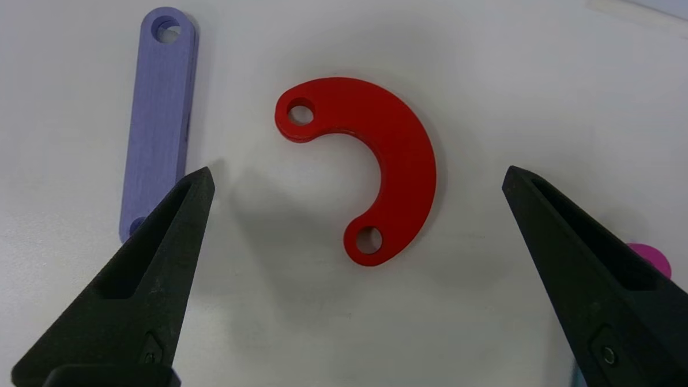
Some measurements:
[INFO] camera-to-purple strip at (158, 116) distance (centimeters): 12.7
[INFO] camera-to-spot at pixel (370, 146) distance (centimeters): 13.5
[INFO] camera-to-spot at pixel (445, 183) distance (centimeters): 13.8
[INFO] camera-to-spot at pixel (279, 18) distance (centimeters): 14.0
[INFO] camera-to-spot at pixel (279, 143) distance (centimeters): 13.7
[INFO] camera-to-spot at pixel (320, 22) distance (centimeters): 14.1
